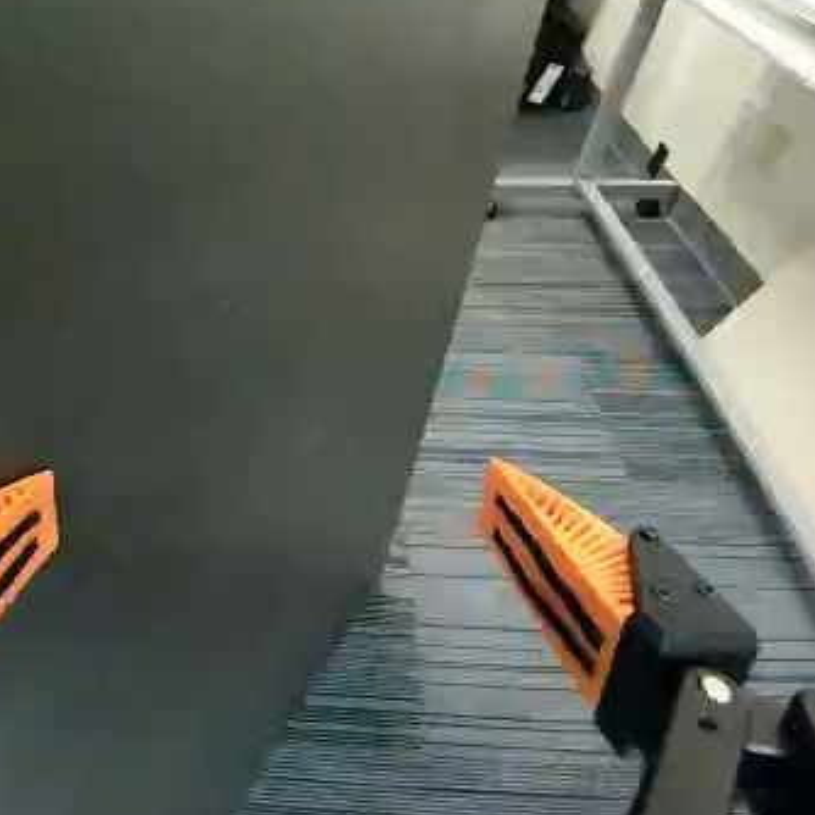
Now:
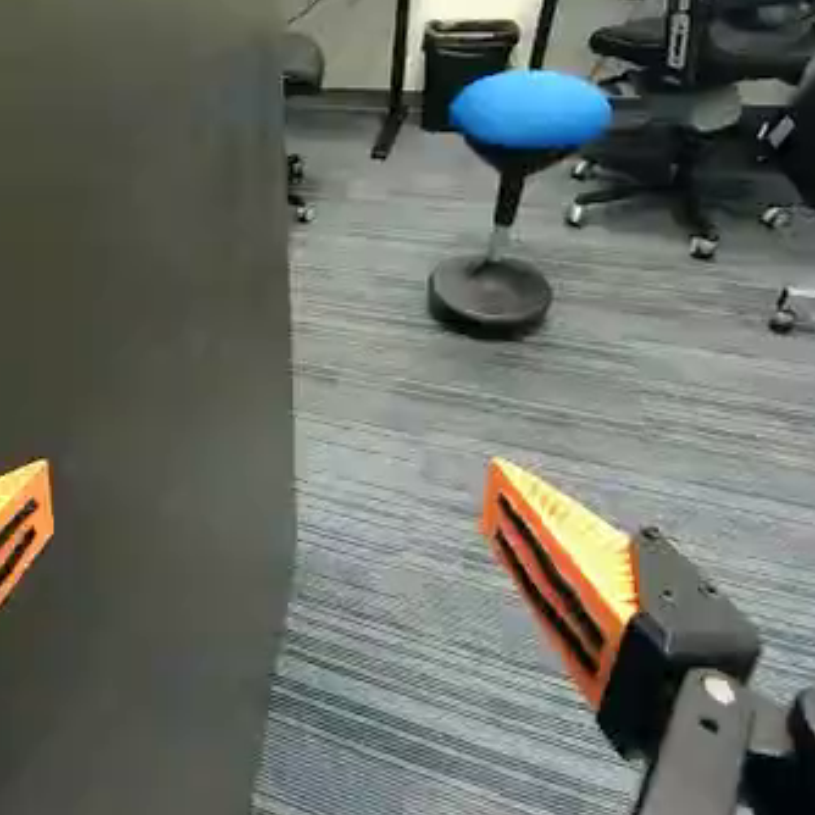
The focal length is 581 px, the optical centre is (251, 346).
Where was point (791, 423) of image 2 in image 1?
[490, 290]
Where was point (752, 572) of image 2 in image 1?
[453, 410]
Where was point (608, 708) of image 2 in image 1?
on the gripper
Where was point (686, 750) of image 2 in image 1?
on the gripper
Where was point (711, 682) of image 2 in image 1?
on the gripper
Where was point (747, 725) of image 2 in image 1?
on the gripper
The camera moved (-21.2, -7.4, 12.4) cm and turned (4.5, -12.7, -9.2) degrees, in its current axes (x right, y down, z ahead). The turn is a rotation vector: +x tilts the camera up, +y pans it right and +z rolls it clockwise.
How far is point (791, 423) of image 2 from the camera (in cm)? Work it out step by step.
Match in image 1: (490, 290)
Lens distortion: too large to triangulate
Depth ≈ 125.5 cm
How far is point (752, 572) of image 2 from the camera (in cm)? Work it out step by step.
Match in image 1: (453, 410)
Lens distortion: too large to triangulate
Depth ≈ 101.8 cm
